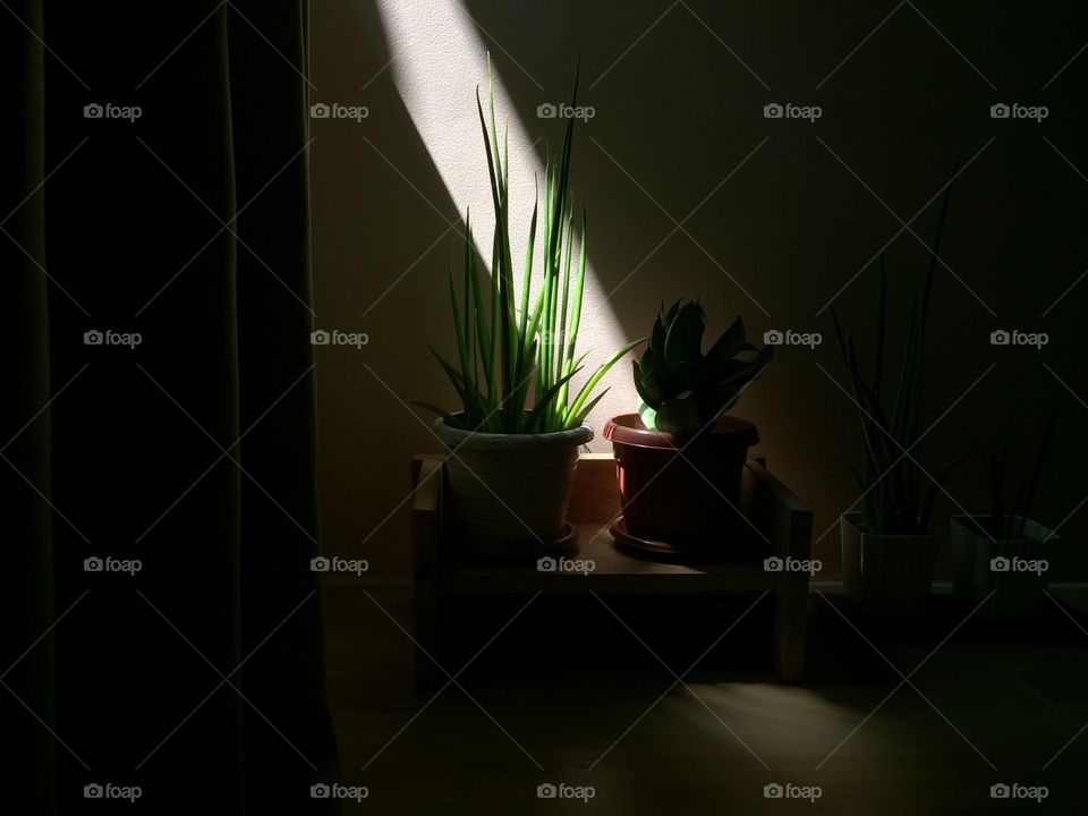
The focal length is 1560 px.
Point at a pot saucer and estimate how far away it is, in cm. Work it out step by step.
Position in the image: (524, 555)
Edge pixels: (465, 550), (577, 540)
Size in pixels = sqrt((577 - 465)^2 + (550 - 540)^2) = 112 px
Real size: about 13.2 cm
Distance from the camera = focal length * real size / size in pixels = 1560 * 13.2 / 112 = 183.9 cm
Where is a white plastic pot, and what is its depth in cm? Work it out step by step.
Position in the image: (1001, 568)
Edge pixels: (952, 544), (1045, 589)
Size in pixels = sqrt((1045 - 952)^2 + (589 - 544)^2) = 103 px
Real size: about 12.7 cm
Distance from the camera = focal length * real size / size in pixels = 1560 * 12.7 / 103 = 192.3 cm
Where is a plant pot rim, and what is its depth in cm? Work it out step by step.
Position in the image: (511, 438)
Edge pixels: (435, 434), (591, 439)
Size in pixels = sqrt((591 - 435)^2 + (439 - 434)^2) = 156 px
Real size: about 17.8 cm
Distance from the camera = focal length * real size / size in pixels = 1560 * 17.8 / 156 = 178.0 cm
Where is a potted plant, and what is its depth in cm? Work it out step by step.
Position in the image: (517, 372)
Edge pixels: (510, 555), (575, 76)
Size in pixels = sqrt((575 - 510)^2 + (555 - 76)^2) = 483 px
Real size: about 56.8 cm
Distance from the camera = focal length * real size / size in pixels = 1560 * 56.8 / 483 = 183.5 cm
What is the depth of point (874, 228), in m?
2.01
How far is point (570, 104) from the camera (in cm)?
197.7
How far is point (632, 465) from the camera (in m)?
1.83
